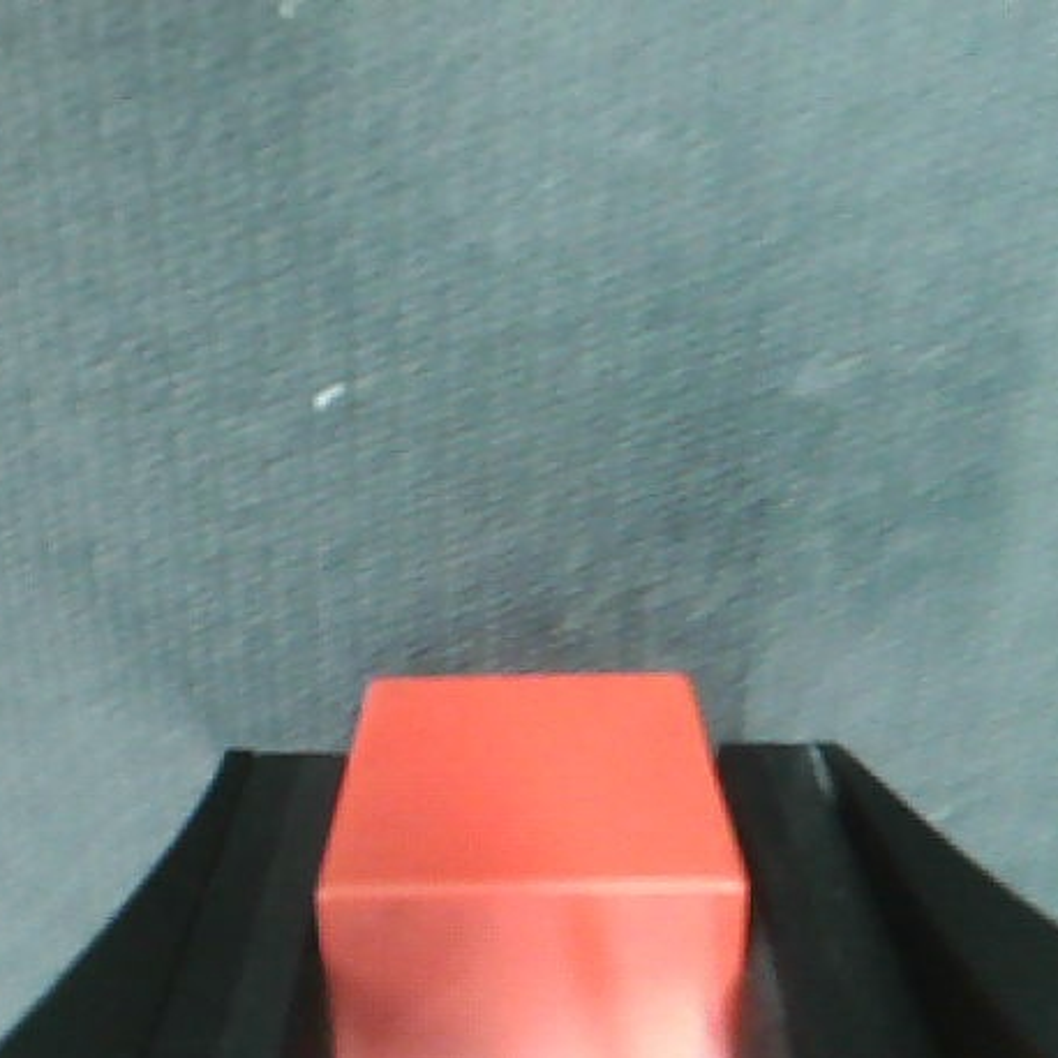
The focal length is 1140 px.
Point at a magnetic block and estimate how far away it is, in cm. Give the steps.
Pixel: (532, 878)
Edge pixels: (319, 891), (747, 891)
Span in the image = 747 − 319 = 428 px
Physical span ≈ 3.4 cm
Distance = focal length × physical span ÷ span in the image = 1140 × 3.4 ÷ 428 = 9.1 cm
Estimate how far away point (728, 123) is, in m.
0.110
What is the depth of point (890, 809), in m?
0.098
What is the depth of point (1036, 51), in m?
0.110
